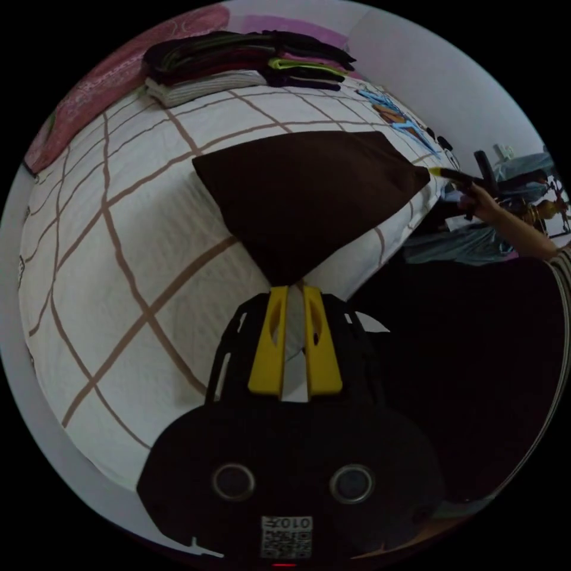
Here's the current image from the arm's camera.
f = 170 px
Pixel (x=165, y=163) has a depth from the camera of twenty-two centimetres.
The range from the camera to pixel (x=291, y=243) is twenty-five centimetres.
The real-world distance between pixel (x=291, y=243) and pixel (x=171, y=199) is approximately twenty-three centimetres.
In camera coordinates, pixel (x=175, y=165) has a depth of twenty-three centimetres.
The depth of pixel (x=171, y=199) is twenty-two centimetres.
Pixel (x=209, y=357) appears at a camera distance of twenty-two centimetres.
